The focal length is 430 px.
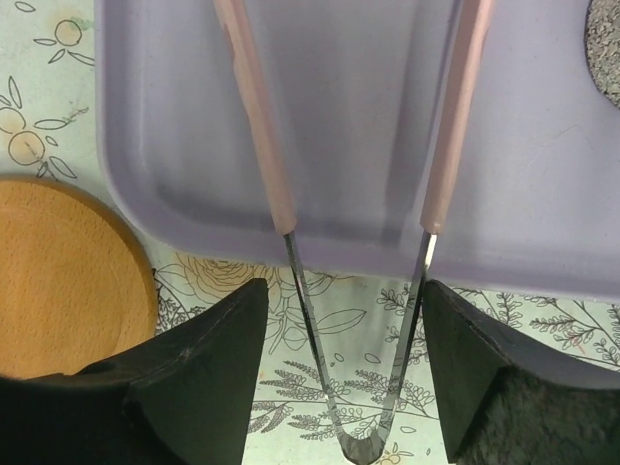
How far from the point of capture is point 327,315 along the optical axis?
0.166 m

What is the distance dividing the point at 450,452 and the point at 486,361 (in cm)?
4.3

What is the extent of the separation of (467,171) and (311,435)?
0.404ft

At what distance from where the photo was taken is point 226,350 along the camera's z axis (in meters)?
0.102

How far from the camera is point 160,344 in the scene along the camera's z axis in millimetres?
91

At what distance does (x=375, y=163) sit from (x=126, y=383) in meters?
0.109

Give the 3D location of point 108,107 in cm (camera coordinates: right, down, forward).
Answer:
(-6.4, -4.0, 14.3)

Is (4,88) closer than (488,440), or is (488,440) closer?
(488,440)

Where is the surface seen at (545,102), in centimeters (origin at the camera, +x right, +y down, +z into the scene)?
(8.0, -4.4, 14.0)

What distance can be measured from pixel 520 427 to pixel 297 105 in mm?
116

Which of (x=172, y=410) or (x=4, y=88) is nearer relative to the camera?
(x=172, y=410)

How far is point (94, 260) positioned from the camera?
0.159m

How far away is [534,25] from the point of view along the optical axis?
13.5 cm

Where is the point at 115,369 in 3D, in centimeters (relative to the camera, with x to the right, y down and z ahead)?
(-3.3, 2.3, 7.6)

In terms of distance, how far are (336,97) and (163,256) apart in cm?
8.5

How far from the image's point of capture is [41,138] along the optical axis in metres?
0.157

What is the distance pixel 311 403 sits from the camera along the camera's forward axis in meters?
0.175

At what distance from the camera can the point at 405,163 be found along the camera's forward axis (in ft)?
0.486

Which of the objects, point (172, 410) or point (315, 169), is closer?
point (172, 410)

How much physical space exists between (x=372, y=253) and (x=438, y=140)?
45 mm

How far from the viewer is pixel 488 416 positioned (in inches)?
3.04
